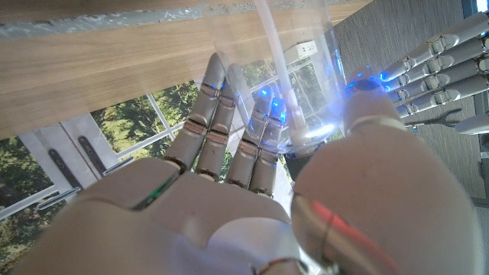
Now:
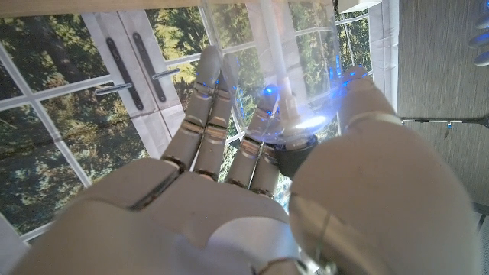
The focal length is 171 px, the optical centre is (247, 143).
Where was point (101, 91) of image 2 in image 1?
[44, 204]
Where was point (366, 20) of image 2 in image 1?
[311, 64]
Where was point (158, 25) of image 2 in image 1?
[105, 122]
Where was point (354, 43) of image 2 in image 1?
[306, 86]
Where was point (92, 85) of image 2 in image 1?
[34, 202]
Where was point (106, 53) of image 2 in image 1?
[49, 164]
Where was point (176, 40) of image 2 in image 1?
[127, 131]
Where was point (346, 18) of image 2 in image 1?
[294, 66]
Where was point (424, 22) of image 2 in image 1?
[367, 48]
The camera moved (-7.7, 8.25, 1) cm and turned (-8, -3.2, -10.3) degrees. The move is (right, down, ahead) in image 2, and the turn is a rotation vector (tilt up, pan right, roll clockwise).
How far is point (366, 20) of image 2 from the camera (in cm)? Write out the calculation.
Same point in image 1: (311, 64)
Lens distortion: small, but non-square pixels can throw off triangulation
Estimated depth ≈ 62.6 cm
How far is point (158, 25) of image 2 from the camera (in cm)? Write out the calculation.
Same point in image 1: (105, 122)
Lens distortion: small, but non-square pixels can throw off triangulation
Estimated depth ≈ 34.7 cm
